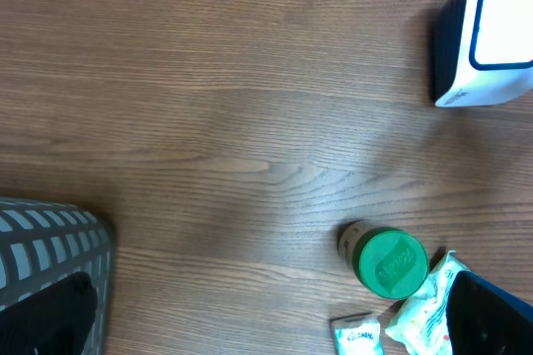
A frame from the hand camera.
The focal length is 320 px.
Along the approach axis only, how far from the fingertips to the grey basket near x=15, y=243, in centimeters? 9.1 cm
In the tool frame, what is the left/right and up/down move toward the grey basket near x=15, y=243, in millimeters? 149 mm left, 53 mm down
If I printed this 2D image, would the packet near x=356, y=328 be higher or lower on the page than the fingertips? lower
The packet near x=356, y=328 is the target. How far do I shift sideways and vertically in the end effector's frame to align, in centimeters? 11.7 cm right, 23.2 cm down
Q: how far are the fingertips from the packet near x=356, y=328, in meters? 0.312 m
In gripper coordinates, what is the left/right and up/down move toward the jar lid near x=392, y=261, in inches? 5.2 in right, 5.0 in down
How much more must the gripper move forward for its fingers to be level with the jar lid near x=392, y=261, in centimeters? 16.2 cm
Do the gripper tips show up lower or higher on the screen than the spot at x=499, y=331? higher
